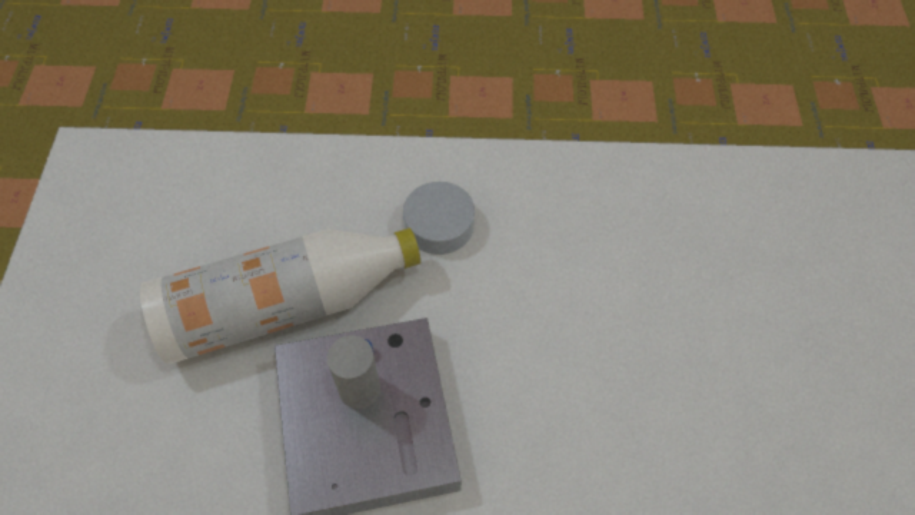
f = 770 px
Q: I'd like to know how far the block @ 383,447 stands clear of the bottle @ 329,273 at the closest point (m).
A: 0.012 metres
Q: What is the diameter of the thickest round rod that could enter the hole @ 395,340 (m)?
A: 0.012 metres
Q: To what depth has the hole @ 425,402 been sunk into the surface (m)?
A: 0.010 metres
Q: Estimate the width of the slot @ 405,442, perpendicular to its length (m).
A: 0.010 metres
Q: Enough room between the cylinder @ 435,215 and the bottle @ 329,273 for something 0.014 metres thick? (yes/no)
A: No
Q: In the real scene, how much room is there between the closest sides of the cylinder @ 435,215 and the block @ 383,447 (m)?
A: 0.070 metres
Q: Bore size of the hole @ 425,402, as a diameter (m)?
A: 0.008 metres
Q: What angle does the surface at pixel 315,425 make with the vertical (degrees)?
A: 90 degrees
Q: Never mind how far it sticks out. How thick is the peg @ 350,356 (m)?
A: 0.030 metres
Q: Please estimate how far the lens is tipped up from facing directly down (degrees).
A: 30 degrees
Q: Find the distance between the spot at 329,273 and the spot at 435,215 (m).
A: 0.113 metres
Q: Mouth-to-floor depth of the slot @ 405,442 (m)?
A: 0.006 metres
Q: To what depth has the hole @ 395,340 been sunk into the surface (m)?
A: 0.018 metres
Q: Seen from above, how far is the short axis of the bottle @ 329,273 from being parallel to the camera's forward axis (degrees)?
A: 20 degrees
